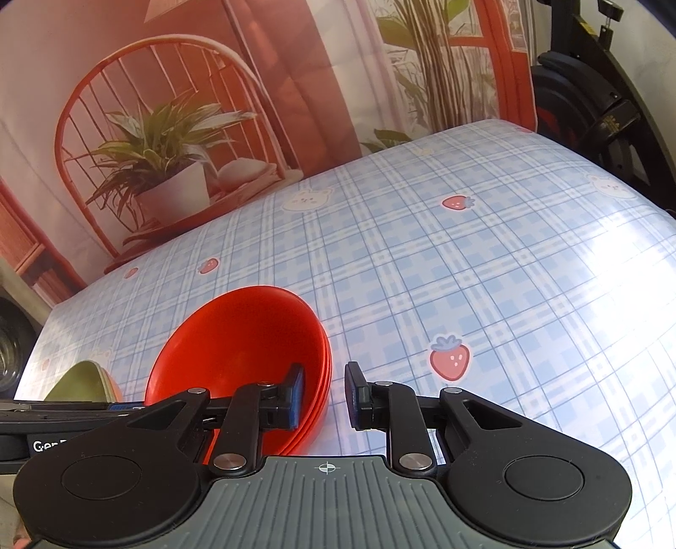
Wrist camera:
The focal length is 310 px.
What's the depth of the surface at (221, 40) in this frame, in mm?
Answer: 337 millimetres
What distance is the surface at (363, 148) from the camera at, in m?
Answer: 0.518 metres
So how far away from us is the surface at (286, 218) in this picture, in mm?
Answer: 355 millimetres
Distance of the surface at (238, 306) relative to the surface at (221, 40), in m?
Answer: 0.429 metres
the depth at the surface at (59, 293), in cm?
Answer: 57.5 centimetres
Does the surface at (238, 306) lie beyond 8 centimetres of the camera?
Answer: yep
